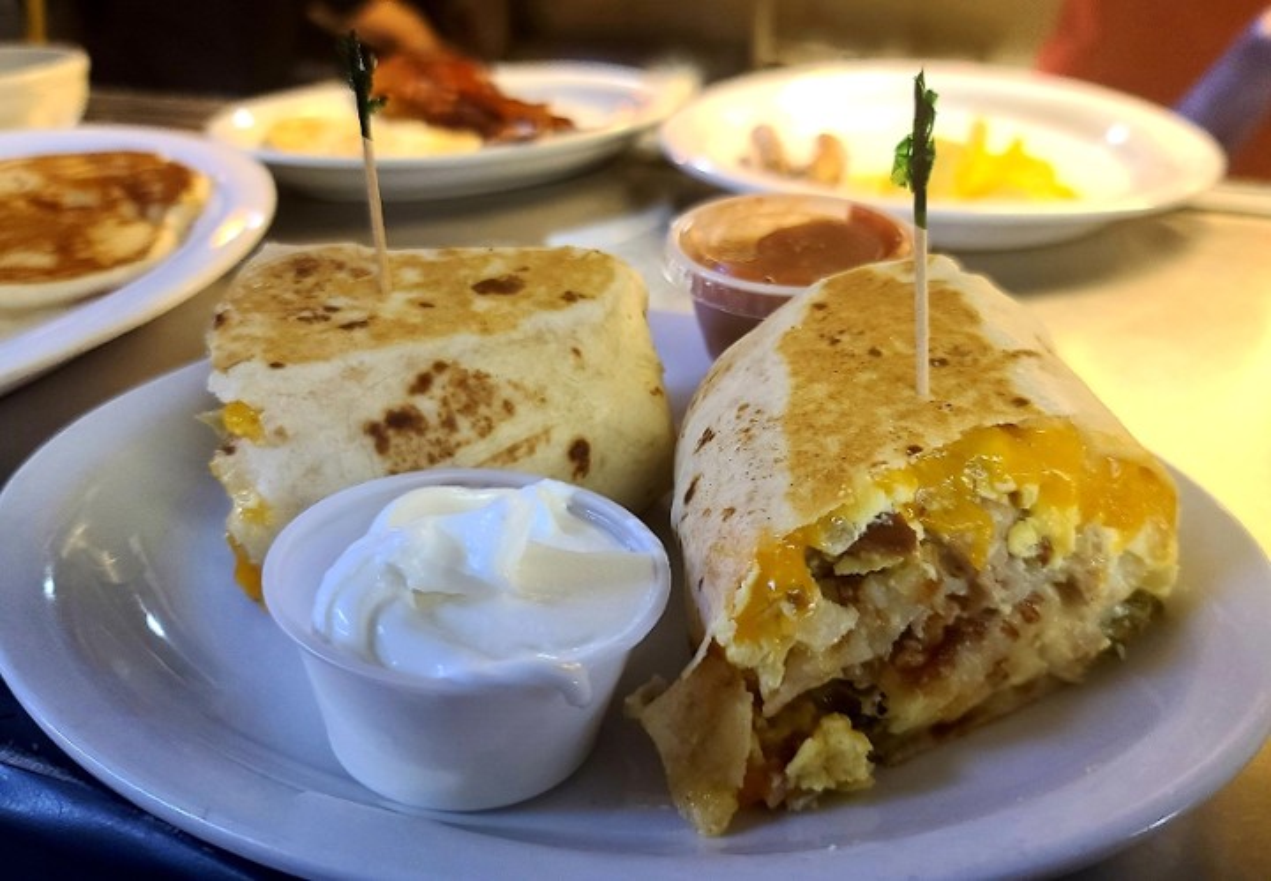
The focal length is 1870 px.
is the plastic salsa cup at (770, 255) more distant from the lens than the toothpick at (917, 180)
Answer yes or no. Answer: Yes.
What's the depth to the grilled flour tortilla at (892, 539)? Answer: Depth: 0.370 m.
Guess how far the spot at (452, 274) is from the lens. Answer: 0.454 m from the camera.
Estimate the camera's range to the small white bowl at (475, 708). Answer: 0.344 m, roughly.
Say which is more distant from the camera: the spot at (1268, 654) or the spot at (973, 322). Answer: The spot at (973, 322) is the more distant one.
